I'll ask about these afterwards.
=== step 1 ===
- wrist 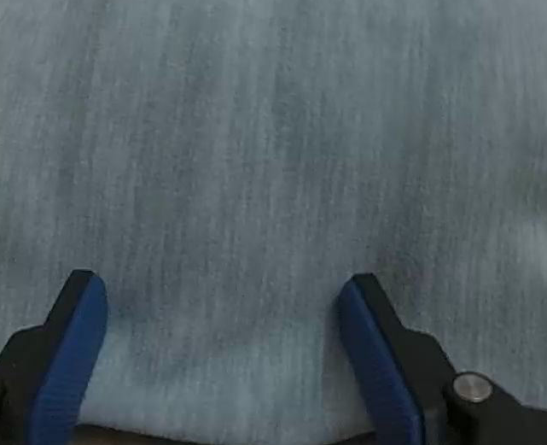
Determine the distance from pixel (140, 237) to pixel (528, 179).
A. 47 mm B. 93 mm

B

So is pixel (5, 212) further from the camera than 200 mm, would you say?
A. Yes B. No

B

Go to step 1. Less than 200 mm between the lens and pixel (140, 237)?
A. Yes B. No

A

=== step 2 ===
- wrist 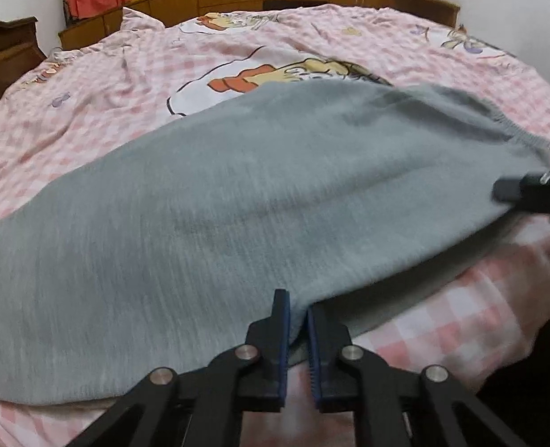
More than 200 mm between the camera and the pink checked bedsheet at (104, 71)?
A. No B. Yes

B

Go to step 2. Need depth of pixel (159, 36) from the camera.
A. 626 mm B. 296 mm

A

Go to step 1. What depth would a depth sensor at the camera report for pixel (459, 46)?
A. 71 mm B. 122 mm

B

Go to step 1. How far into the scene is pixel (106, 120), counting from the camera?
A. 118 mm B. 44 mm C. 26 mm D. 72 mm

A

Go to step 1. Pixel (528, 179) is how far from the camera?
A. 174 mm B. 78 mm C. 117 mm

C

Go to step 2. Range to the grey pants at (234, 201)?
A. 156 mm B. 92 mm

A

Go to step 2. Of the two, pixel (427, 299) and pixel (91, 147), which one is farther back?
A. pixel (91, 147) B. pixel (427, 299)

A

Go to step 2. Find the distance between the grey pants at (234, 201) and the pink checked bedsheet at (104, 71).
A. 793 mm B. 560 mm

B

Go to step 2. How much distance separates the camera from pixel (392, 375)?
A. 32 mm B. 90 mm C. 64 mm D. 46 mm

C

